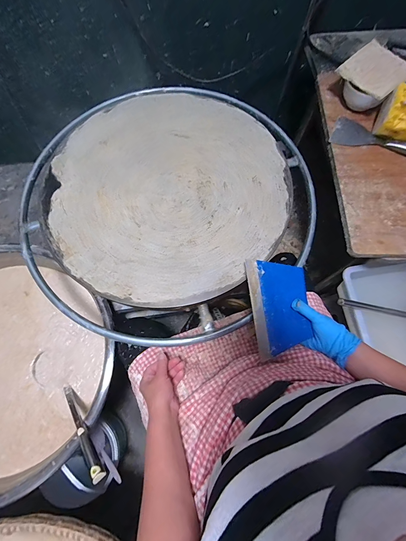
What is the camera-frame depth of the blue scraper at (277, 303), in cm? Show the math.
Edges: (250, 260), (266, 360)
Real span across the view ≈ 20.1 cm
Span in the image = sqrt((266 - 250)^2 + (360 - 260)^2) = 101 px
Focal length ≈ 260 px
Depth = focal length * real span / span in the image = 260 * 20.1 / 101 = 51.7 cm
